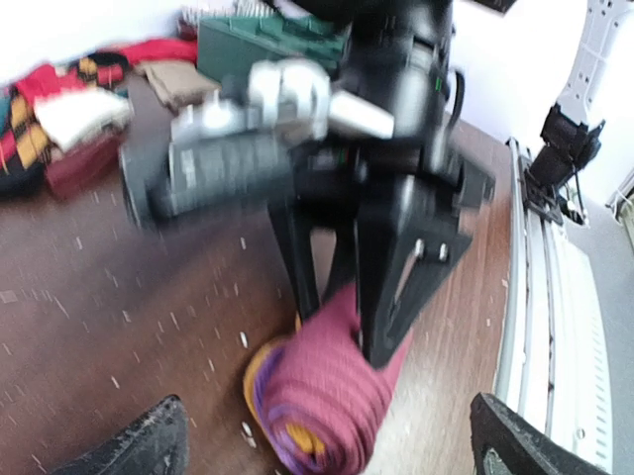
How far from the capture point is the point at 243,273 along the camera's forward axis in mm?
205

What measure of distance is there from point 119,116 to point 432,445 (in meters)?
0.35

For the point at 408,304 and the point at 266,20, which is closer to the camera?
the point at 408,304

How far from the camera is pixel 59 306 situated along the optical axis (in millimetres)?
149

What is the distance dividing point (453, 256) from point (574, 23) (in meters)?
0.67

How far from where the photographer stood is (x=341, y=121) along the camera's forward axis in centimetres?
11.0

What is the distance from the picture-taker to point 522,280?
0.28m

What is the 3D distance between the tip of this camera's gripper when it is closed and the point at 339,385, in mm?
31

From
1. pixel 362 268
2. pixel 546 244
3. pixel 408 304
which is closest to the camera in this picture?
pixel 362 268

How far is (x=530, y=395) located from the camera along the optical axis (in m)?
0.19

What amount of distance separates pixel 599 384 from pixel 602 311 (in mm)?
113

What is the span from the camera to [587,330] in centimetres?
25.3

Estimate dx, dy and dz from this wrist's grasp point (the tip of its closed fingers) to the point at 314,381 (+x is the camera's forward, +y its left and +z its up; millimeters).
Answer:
(30, 5, 0)

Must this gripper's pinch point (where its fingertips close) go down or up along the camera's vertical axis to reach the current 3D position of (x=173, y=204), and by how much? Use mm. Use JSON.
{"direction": "up", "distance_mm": 63}

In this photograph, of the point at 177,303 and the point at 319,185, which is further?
the point at 177,303

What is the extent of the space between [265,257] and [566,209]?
0.47 meters

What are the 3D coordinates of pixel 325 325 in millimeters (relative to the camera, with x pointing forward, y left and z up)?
(151, 0, -36)

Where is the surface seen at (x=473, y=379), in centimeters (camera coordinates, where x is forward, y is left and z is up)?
(19.3, -9.7, -8.7)

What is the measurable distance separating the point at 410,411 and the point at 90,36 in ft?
2.27

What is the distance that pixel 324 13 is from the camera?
115 millimetres

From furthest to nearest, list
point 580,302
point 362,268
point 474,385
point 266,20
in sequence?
point 266,20 > point 580,302 > point 474,385 > point 362,268

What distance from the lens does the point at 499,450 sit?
2.85 inches

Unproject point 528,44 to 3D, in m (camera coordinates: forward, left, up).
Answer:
(0.490, -0.400, 0.401)

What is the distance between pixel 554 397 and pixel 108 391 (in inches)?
11.48

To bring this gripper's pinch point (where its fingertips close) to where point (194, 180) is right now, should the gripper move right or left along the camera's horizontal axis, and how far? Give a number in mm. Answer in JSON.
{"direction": "left", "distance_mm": 36}

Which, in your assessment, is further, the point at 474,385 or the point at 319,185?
the point at 474,385

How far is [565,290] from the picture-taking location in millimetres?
287
